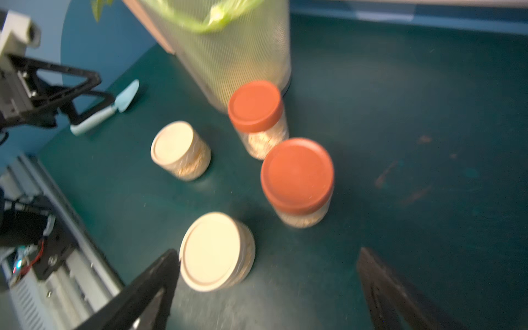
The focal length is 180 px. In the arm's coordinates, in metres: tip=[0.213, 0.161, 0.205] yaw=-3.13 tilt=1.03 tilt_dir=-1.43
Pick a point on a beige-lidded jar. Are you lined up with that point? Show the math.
Beige-lidded jar: at (180, 151)
Spot straight below the gripper: (293, 270)
Error right in the picture ≈ -0.172 m
Error up in the picture ≈ 0.159 m
Picture right, in the arm's axes = (cos(yaw), sin(yaw)) = (cos(-3.13), sin(-3.13)) = (-1.000, -0.012)
Picture up, in the arm's axes = (-sin(yaw), cos(yaw)) = (0.012, -1.000)
Move = error right × picture right + error up × picture up = -0.172 × (-1.000, -0.012) + 0.159 × (0.012, -1.000) = (0.174, -0.157) m
Goal = tip + move = (0.213, 0.161) + (0.174, -0.157) = (0.387, 0.004) m
Distance to move = √(0.174² + (-0.157)²) = 0.234 m
Lined up (within 0.02 m)? 0.234 ≥ 0.02, so no
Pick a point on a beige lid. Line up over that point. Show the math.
Beige lid: at (209, 250)
Spot straight below the gripper: (293, 270)
Error right in the picture ≈ -0.094 m
Error up in the picture ≈ 0.017 m
Picture right, in the arm's axes = (cos(yaw), sin(yaw)) = (cos(-3.13), sin(-3.13)) = (-1.000, -0.012)
Picture up, in the arm's axes = (-sin(yaw), cos(yaw)) = (0.012, -1.000)
Move = error right × picture right + error up × picture up = -0.094 × (-1.000, -0.012) + 0.017 × (0.012, -1.000) = (0.094, -0.016) m
Goal = tip + move = (0.213, 0.161) + (0.094, -0.016) = (0.307, 0.145) m
Distance to move = √(0.094² + (-0.016)²) = 0.095 m
Lined up before the move (within 0.02 m)? 0.095 ≥ 0.02, so no
